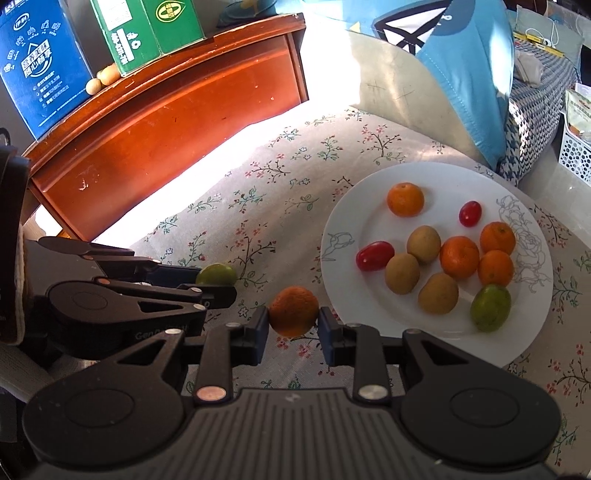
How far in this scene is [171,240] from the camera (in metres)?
0.292

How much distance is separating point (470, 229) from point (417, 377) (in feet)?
0.633

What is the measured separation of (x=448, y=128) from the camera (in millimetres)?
256

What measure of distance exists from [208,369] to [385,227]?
19.8 centimetres

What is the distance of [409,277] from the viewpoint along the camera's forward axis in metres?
0.176

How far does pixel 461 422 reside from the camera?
0.040 meters

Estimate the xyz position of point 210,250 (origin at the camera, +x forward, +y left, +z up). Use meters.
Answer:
(0.267, 0.081, -0.003)

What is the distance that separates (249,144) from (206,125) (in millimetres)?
72

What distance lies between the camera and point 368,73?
11.82 inches

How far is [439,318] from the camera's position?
0.556 feet

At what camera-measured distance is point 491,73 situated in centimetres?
17.1

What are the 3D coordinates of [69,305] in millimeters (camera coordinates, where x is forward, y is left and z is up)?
(88, 95, -25)

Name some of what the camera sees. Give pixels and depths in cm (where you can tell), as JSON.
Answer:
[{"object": "plate", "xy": [340, 273], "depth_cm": 20.4}, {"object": "mandarin", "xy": [293, 311], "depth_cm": 13.0}, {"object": "blue box", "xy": [37, 66]}]

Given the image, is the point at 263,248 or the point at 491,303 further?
the point at 263,248

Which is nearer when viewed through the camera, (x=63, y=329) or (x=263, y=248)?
(x=63, y=329)

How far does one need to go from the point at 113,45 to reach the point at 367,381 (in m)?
0.385

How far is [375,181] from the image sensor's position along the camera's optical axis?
248 millimetres
